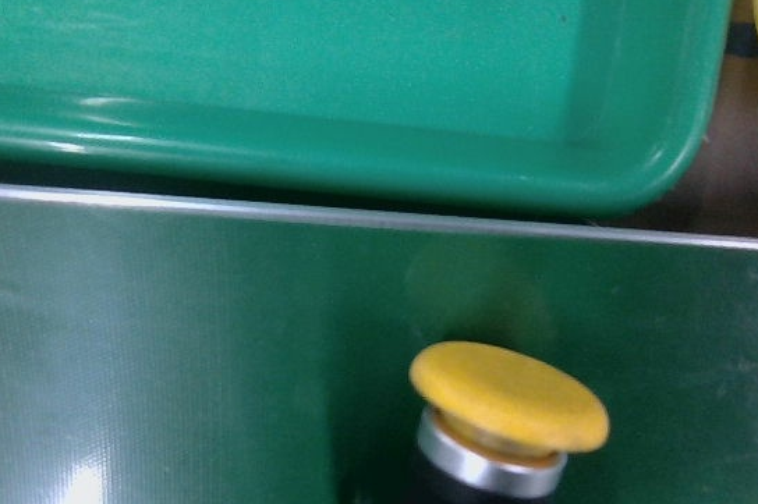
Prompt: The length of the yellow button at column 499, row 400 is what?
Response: About 1.6 inches.

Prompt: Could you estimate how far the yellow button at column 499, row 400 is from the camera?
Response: About 4.7 inches.

